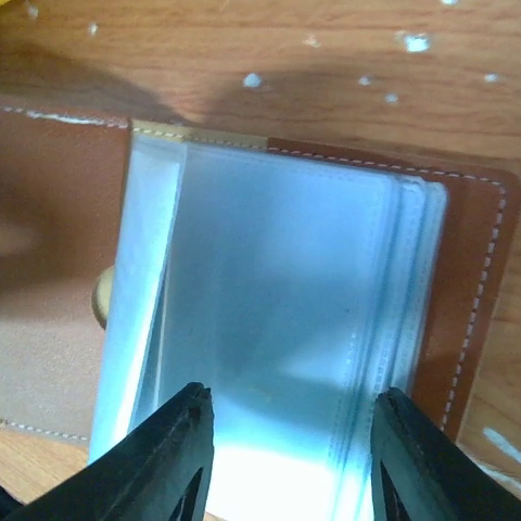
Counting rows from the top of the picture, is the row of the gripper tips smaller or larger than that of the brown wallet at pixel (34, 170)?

Larger

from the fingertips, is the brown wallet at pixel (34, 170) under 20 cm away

Yep

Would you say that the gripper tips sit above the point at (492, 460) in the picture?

Yep

